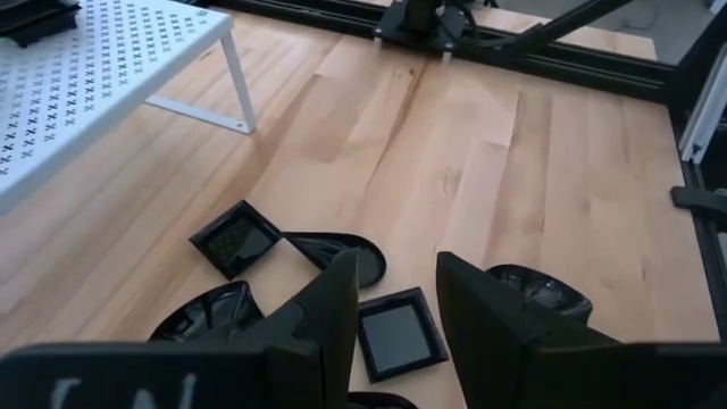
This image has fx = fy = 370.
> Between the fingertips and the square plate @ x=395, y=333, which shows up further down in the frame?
the square plate @ x=395, y=333
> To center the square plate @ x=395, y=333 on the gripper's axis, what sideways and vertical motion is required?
1.3 centimeters to the right and 14.2 centimeters down
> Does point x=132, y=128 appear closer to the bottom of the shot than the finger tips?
no
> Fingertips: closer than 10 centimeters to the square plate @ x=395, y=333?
no
